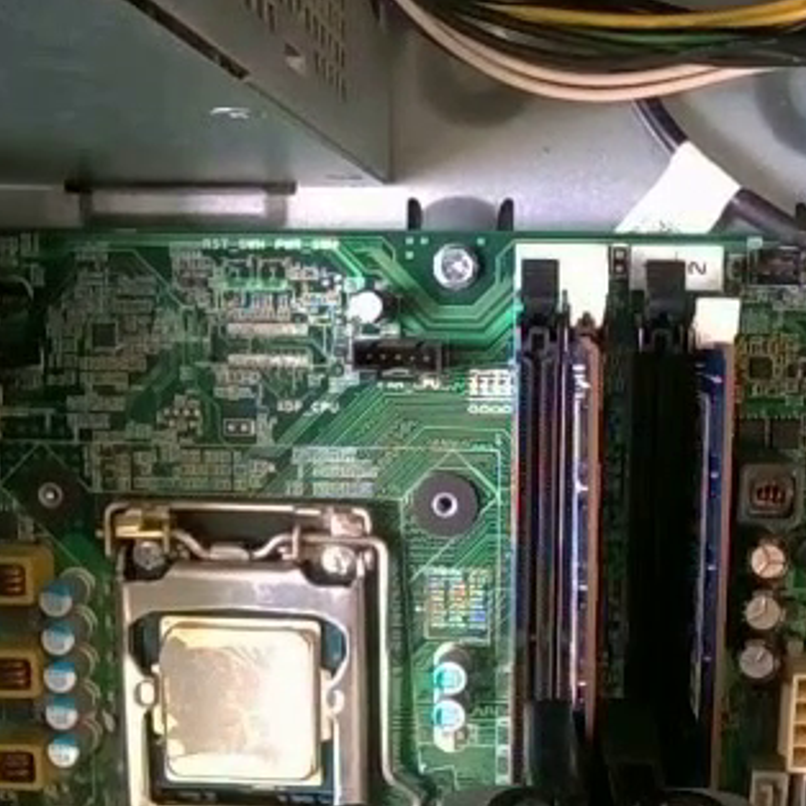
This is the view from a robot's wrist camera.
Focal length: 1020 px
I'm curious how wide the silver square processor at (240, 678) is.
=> 1.2 inches or so.
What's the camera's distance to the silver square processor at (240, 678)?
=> Close to 7.5 inches.
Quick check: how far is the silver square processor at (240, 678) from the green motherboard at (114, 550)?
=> Roughly 1.3 inches.
